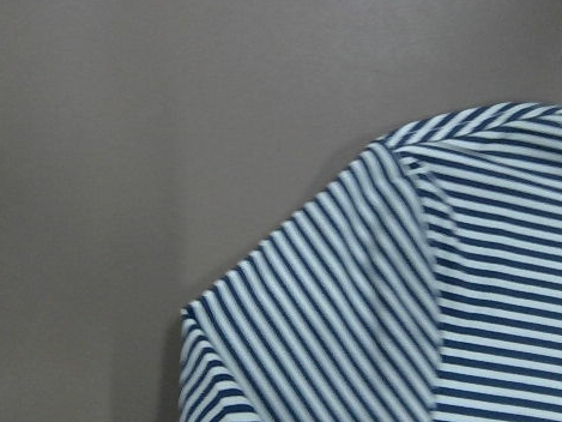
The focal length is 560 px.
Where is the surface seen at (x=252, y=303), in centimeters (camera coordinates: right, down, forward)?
(-1.1, 3.6, 21.9)

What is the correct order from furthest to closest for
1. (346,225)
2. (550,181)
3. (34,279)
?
1. (550,181)
2. (346,225)
3. (34,279)

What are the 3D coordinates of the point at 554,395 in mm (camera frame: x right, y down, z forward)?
(110, 74, 235)

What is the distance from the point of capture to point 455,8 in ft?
0.868

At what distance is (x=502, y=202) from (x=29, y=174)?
0.652 feet

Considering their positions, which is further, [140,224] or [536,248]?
[536,248]

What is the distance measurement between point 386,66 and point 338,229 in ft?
0.260

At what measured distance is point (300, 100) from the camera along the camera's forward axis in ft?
0.789

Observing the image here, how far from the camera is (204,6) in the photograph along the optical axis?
0.239 metres

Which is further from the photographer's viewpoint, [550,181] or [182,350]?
[550,181]

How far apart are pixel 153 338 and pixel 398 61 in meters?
0.160

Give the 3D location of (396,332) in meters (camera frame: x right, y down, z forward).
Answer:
(0.045, 0.048, 0.223)

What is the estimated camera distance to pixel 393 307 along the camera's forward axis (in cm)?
22.5

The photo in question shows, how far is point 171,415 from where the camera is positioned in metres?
0.208

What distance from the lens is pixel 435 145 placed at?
0.247 meters

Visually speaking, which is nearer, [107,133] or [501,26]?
[107,133]

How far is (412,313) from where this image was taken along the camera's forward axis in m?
0.226

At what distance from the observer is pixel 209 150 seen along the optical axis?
0.228 meters

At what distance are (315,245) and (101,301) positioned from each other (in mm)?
87

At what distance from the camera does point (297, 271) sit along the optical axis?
0.735ft

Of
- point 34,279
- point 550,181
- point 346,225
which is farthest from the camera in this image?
point 550,181

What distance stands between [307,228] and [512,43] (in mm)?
136

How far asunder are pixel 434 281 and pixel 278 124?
0.299ft
